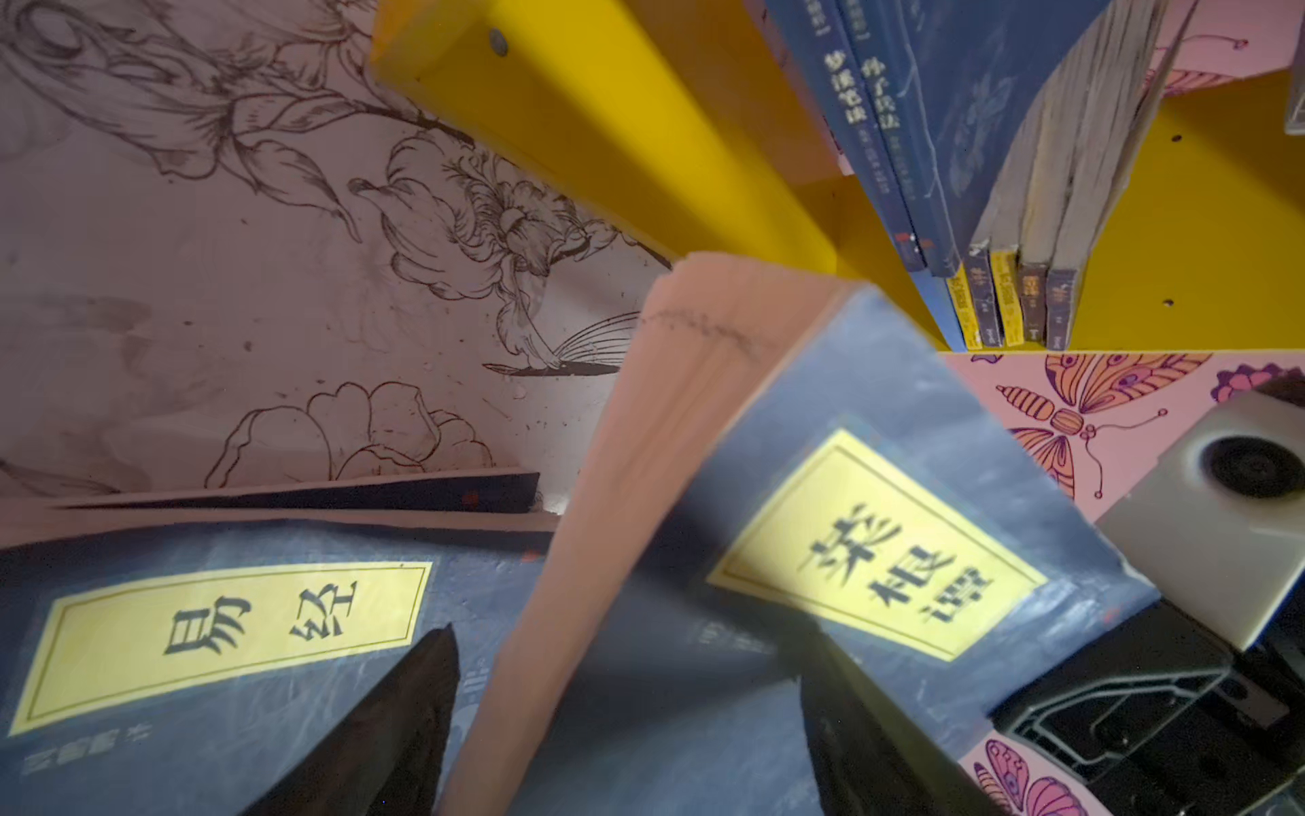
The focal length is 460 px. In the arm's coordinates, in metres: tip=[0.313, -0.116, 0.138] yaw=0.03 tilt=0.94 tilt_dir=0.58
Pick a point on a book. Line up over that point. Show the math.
Book: pixel (840, 508)
Where the gripper would land: (396, 547)
Offset right in the image ≈ 0.013 m
Offset up in the image ≈ 0.034 m
Image right, in the arm's axes = (cos(yaw), sin(yaw)) = (cos(0.03), sin(0.03)) = (1.000, 0.030)
Image up, in the arm's axes = (-sin(yaw), cos(yaw)) = (-0.030, 1.000)
Move = offset right × image right + offset up × image up = 0.013 × (1.000, 0.030) + 0.034 × (-0.030, 1.000) = (0.012, 0.034) m
Goal = tip + move = (0.313, -0.116) + (0.012, 0.034) = (0.325, -0.082) m
Distance to move = √(0.012² + 0.034²) = 0.036 m
Lined up already (within 0.02 m)? 0.036 ≥ 0.02, so no
